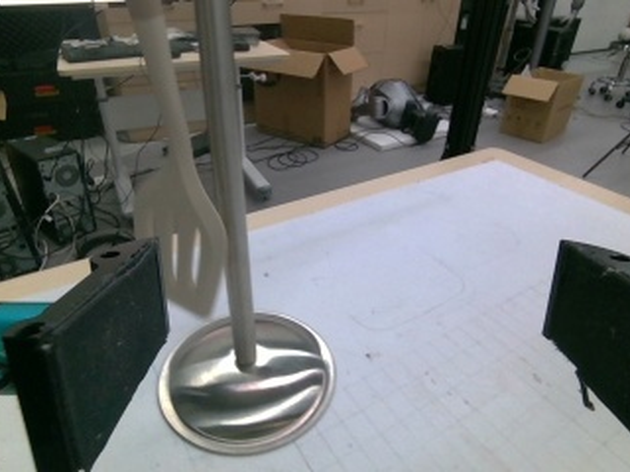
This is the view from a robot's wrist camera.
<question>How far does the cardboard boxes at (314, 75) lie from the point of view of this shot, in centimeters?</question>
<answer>221 centimeters</answer>
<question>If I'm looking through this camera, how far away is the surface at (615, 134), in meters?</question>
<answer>2.91 meters</answer>
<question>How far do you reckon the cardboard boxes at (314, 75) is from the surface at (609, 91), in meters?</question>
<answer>2.94 meters</answer>
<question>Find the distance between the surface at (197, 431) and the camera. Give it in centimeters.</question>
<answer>32 centimeters</answer>
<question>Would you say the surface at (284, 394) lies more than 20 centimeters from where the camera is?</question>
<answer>yes</answer>
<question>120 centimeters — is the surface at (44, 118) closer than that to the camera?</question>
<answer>no</answer>
